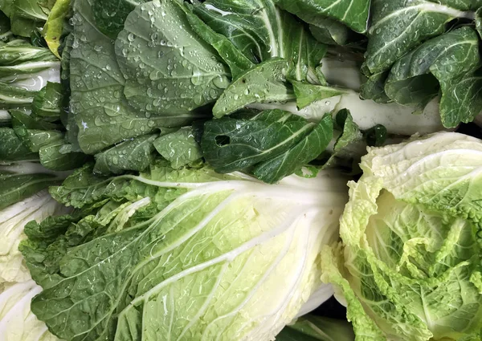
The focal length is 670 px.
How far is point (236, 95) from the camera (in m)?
0.528
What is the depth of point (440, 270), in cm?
52.9
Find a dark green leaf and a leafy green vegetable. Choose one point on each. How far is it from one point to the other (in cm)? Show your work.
Dark green leaf: at (433, 66), depth ≈ 52.5 cm
Leafy green vegetable: at (265, 144), depth ≈ 54.6 cm
Gap across the image ≈ 14.5 cm
Depth gap = 54.6 − 52.5 = 2.1 cm
Total distance = √(gap across the image² + depth gap²) = √(14.5² + 2.1²) = 14.7 cm
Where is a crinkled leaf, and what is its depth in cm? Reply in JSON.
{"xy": [255, 87], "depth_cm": 53.5}
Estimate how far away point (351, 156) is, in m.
0.647
